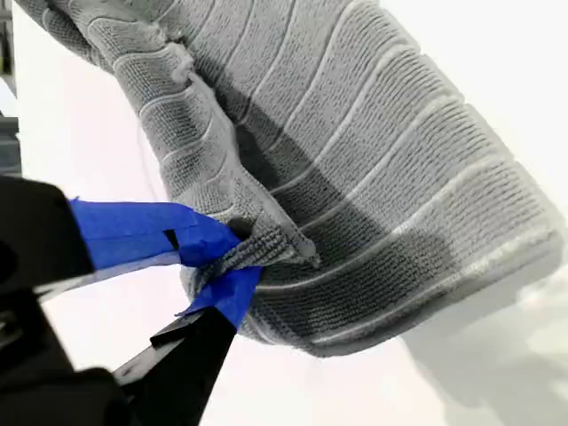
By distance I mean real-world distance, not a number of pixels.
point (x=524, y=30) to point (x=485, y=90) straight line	2.1 cm.
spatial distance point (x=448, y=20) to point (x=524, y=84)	3.5 cm.
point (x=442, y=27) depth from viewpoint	14.4 cm.
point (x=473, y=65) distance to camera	14.0 cm.
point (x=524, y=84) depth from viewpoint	13.2 cm.
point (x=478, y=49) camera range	13.8 cm.
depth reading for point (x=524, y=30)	12.9 cm.
